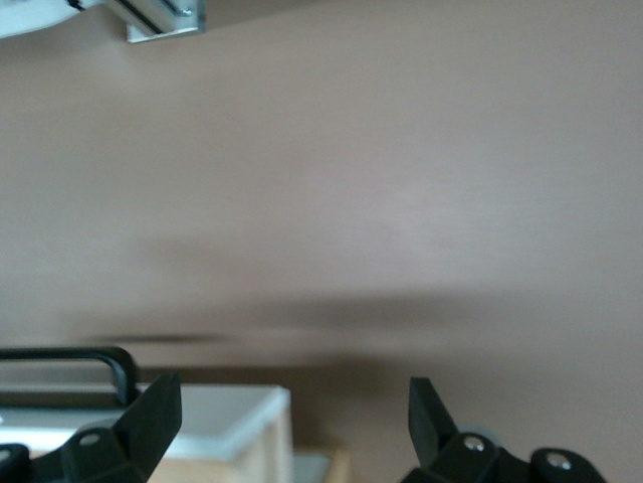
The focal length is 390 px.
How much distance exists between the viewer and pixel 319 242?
0.361 meters

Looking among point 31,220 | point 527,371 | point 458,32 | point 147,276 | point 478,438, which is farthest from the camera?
point 31,220

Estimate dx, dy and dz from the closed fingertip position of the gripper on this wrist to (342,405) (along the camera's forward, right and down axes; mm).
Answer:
(187, 27, 87)

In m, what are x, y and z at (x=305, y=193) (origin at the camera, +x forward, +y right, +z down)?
(0.366, -0.017, -0.046)

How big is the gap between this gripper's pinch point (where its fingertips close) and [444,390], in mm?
214

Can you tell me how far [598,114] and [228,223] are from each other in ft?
1.100

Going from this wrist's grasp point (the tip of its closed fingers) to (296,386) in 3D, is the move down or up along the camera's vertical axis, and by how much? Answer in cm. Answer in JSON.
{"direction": "down", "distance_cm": 7.4}

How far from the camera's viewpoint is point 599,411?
304mm

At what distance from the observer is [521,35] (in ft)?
1.077

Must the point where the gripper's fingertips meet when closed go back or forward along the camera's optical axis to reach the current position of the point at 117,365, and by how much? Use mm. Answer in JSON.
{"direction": "forward", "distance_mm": 117}

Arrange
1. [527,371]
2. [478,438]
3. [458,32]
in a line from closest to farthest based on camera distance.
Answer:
1. [478,438]
2. [527,371]
3. [458,32]

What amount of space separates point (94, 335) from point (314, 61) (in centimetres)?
36.3

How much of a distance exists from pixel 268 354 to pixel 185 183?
0.625 feet

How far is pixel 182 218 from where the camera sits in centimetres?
39.5

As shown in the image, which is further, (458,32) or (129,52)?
(129,52)

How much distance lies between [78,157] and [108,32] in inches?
5.54

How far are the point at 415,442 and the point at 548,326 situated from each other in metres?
0.232

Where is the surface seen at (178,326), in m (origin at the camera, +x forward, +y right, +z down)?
(0.391, -0.147, 0.084)

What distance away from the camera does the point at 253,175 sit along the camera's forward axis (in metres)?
0.379

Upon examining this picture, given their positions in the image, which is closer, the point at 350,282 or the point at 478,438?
the point at 478,438

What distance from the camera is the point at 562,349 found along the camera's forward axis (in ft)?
1.022

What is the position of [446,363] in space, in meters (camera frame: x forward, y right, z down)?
(0.332, 0.105, 0.103)

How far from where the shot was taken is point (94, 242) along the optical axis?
0.417 metres

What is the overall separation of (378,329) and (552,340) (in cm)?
14.1

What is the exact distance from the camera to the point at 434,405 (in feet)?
0.409

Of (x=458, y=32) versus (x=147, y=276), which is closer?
(x=458, y=32)

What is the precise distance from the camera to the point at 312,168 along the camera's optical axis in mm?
365
